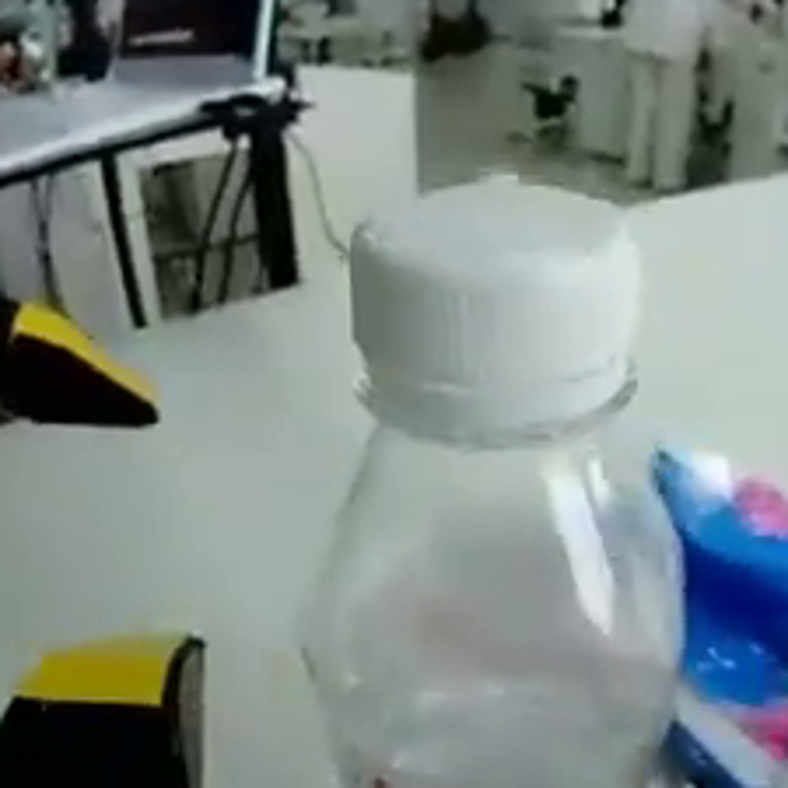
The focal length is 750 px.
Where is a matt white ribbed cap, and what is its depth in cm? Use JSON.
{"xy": [492, 292], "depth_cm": 7.1}
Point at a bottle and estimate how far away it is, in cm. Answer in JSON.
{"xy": [492, 642], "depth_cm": 8.2}
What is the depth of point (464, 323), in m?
0.072
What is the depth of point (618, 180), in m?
3.850
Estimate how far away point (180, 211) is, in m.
2.019
